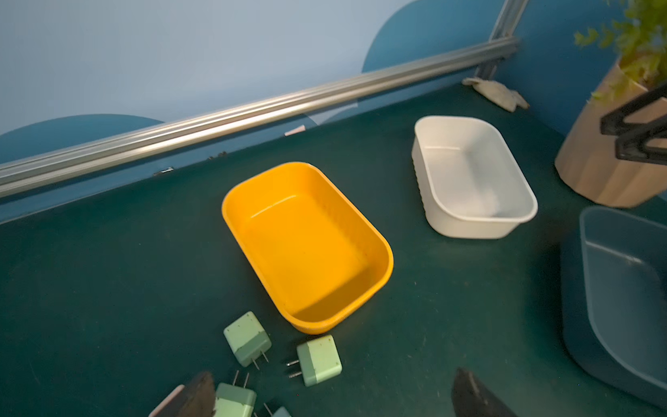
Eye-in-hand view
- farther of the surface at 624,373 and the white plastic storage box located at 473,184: the white plastic storage box located at 473,184
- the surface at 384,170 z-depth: 51.8 cm
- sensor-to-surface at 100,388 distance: 30.0 cm
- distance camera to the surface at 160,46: 40.1 cm
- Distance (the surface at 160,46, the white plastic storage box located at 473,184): 55.8 cm
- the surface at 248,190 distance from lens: 41.4 cm
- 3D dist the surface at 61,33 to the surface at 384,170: 49.5 cm
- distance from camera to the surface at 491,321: 36.3 cm
